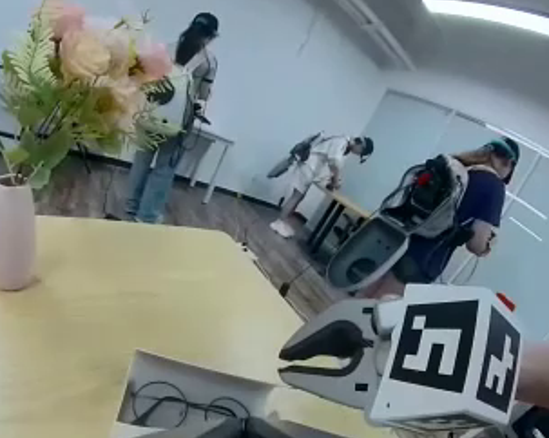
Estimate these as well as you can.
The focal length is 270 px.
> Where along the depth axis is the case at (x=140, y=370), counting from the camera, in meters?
Estimated at 0.237 m.
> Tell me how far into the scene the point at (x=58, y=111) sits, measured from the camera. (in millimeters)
Approximately 193 mm.
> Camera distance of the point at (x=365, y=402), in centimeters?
17.8 cm, roughly.
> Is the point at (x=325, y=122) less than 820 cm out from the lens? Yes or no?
yes
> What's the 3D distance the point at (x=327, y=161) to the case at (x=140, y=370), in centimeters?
I get 336.5 cm.
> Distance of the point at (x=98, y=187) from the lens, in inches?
Depth: 91.2 in.
